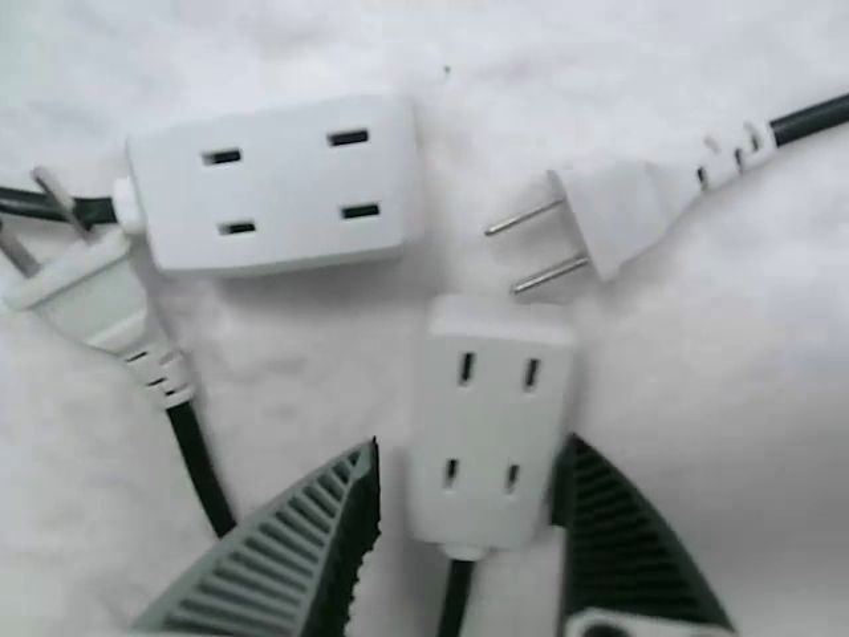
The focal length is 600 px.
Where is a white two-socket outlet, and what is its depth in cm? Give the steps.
Pixel: (487, 398)
Edges: (413, 419), (566, 440)
Size in the image = √((566 - 413)² + (440 - 419)²) = 154 px
Real size ≈ 3.1 cm
Depth = focal length × real size / size in the image = 600 × 3.1 / 154 = 12.1 cm
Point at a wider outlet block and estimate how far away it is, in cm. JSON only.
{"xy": [272, 186], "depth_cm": 9.7}
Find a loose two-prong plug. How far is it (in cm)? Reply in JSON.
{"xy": [605, 219], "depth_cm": 10.7}
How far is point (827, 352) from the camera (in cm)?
11.8
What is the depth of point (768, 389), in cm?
12.2
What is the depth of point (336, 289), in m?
0.114
